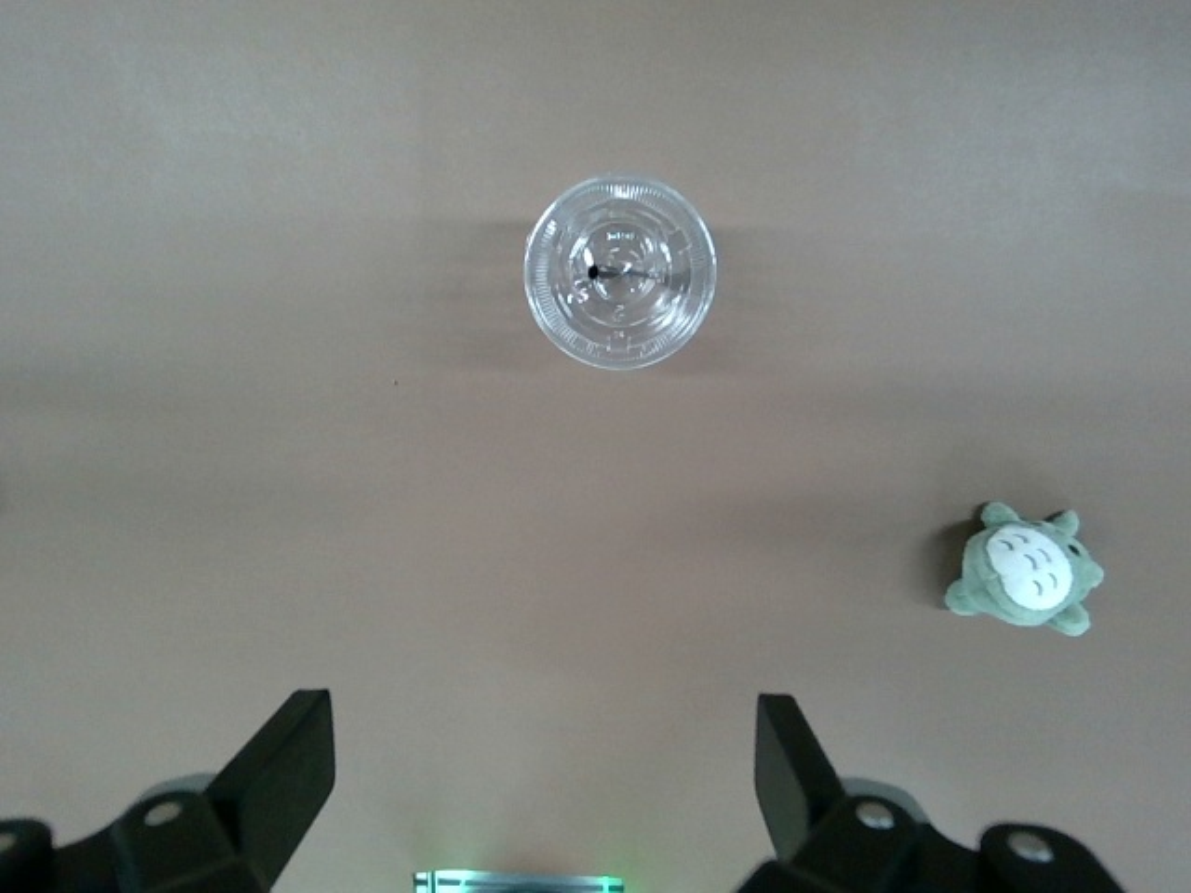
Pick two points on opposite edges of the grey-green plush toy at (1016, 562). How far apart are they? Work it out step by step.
Physical span ≈ 10.9 cm
Edges: (965, 553), (1102, 579)
Span in pixels = sqrt((1102 - 965)^2 + (579 - 553)^2) = 139 px
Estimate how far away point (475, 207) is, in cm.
49.2
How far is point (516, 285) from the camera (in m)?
0.508
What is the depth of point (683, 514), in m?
0.561
